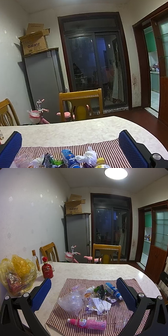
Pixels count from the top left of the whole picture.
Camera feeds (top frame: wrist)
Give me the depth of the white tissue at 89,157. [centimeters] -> About 39 centimeters from the camera.
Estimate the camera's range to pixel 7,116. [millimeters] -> Roughly 1165 millimeters from the viewpoint.
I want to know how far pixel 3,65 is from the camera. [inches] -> Maybe 52 inches.
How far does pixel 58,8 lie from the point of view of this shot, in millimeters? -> Looks like 2493 millimeters.
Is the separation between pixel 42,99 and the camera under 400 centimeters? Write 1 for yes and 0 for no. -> 1
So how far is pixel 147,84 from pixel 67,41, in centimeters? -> Close to 227 centimeters.
